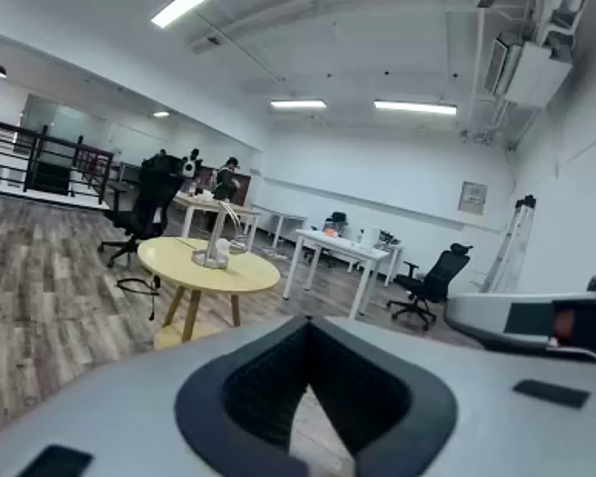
How far into the scene is the table @ [177, 263], counting from the camera? (Unit: centimetres) Digits only.
Answer: 82
Where in the image can you see a lamp?
Answer: [214, 245]
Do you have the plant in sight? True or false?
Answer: false
How far is the spot at [415, 251] from me, looking through this camera? (Unit: centimetres) Digits only.
Answer: 417
Please compare the spot at [254, 71] and the spot at [499, 73] and say which is nearer to the camera.
Answer: spot at [499, 73]
